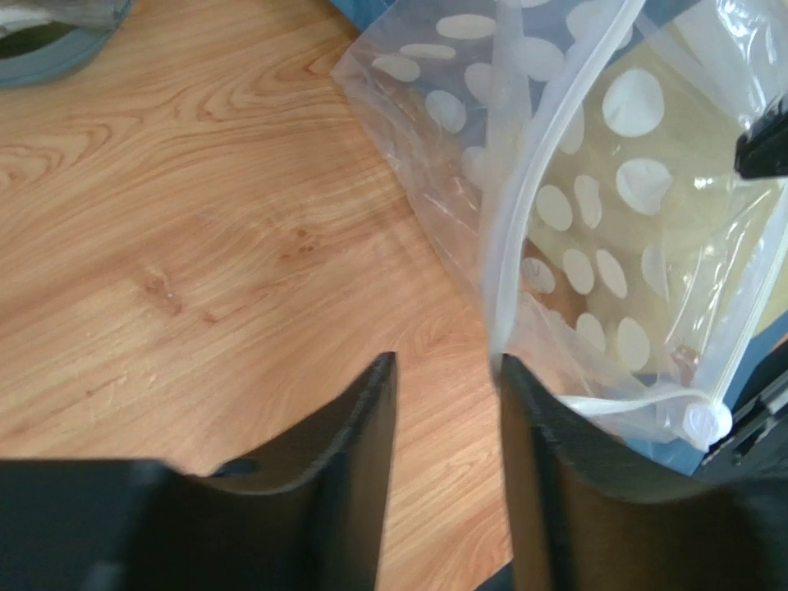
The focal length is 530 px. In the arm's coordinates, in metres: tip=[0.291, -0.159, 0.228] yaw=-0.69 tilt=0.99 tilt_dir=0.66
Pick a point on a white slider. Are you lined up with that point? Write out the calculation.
White slider: at (704, 423)
Where the gripper would land if lowered straight down: (344, 351)
Offset right in the picture ≈ 0.107 m
Offset up in the picture ≈ -0.022 m
Picture right, in the arm's axes = (cos(yaw), sin(yaw)) = (cos(-0.69), sin(-0.69)) = (0.771, -0.637)
Picture up, in the arm's axes = (-sin(yaw), cos(yaw)) = (0.637, 0.771)
Move = offset right × picture right + offset up × picture up = 0.107 × (0.771, -0.637) + (-0.022) × (0.637, 0.771) = (0.068, -0.085) m
Goal = tip + move = (0.291, -0.159) + (0.068, -0.085) = (0.359, -0.244) m
Distance to move = √(0.068² + (-0.085)²) = 0.109 m
Lined up (within 0.02 m)? 0.109 ≥ 0.02, so no
